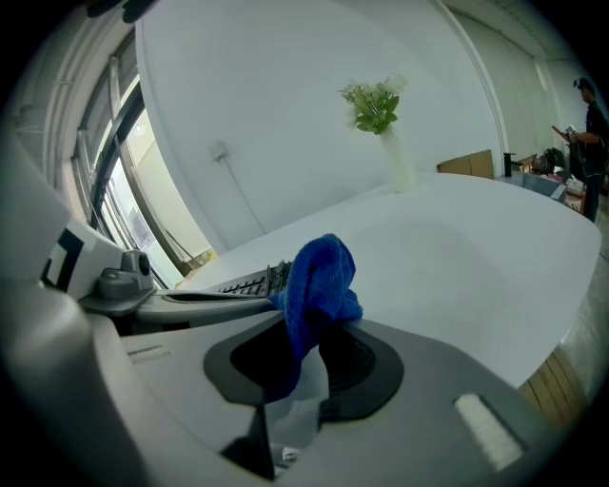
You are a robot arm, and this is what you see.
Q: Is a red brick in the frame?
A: no
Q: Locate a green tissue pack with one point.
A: This image doesn't seem to have a green tissue pack in it.
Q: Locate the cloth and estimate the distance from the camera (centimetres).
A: (319, 281), 8 cm
